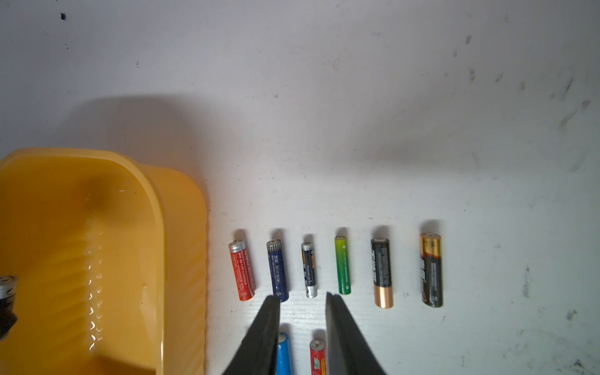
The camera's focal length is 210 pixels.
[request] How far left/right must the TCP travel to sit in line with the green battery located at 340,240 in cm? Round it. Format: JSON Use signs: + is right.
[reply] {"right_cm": 3}
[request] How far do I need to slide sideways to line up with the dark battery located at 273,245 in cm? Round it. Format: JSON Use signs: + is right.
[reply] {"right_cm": -2}
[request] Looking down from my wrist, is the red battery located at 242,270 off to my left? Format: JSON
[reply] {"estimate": true}
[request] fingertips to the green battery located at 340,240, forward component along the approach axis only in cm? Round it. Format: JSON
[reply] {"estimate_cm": 7}
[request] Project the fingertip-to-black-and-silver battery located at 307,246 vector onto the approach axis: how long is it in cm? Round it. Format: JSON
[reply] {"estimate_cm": 7}
